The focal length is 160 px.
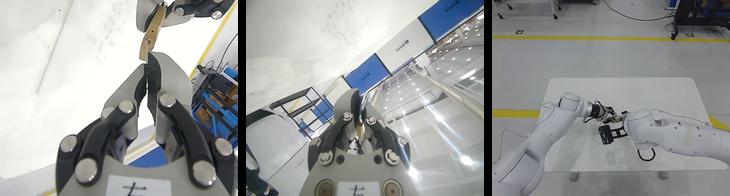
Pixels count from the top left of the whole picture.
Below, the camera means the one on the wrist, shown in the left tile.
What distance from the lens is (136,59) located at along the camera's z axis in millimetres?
359

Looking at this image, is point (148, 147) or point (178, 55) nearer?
point (178, 55)

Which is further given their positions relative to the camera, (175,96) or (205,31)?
(205,31)

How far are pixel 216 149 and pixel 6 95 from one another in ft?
1.075

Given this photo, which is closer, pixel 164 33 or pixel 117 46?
pixel 117 46

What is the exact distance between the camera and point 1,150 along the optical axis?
0.405 m

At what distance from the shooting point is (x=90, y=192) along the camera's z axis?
0.211 feet

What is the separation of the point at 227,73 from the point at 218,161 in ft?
11.567

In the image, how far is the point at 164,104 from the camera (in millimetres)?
83

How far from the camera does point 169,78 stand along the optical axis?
0.095 meters

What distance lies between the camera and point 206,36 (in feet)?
1.379

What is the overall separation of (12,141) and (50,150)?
118 mm

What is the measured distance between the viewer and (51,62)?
27.7 cm

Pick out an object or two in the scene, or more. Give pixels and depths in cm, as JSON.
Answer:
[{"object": "small brass padlock", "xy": [154, 26], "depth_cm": 12.6}]

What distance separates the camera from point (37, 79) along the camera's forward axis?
0.295 meters

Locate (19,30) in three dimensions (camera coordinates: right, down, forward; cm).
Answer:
(-14.0, -9.3, 22.0)

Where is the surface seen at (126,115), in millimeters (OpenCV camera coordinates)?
(5, 9, 86)
